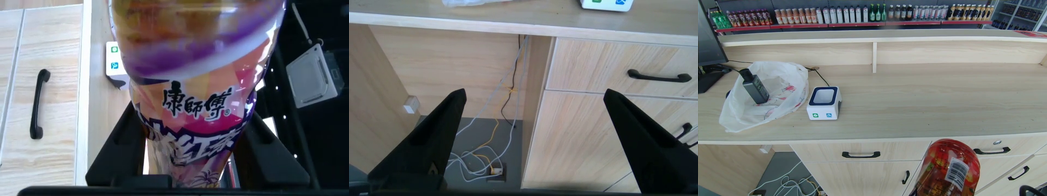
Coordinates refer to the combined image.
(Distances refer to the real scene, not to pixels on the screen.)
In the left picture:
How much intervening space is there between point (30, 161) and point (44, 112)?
0.075 metres

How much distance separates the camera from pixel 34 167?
26.1 cm

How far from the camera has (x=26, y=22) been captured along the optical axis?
34.4 centimetres

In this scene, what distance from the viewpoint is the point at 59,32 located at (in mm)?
338

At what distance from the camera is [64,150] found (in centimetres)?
27.0

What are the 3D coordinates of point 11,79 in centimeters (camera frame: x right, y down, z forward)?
(-28.0, -3.1, 30.5)

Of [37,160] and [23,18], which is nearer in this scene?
[37,160]

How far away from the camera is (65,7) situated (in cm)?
34.7

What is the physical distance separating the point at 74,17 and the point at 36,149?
0.249 meters

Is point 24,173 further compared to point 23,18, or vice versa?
point 23,18

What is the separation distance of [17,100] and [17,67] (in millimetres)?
63

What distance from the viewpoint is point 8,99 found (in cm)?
29.3

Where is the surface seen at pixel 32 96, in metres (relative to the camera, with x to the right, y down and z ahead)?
(-0.236, 0.000, 0.294)

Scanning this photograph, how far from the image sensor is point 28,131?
0.909ft

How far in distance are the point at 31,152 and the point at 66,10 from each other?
265 mm

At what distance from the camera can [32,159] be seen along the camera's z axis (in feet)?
0.866

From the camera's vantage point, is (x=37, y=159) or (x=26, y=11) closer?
(x=37, y=159)
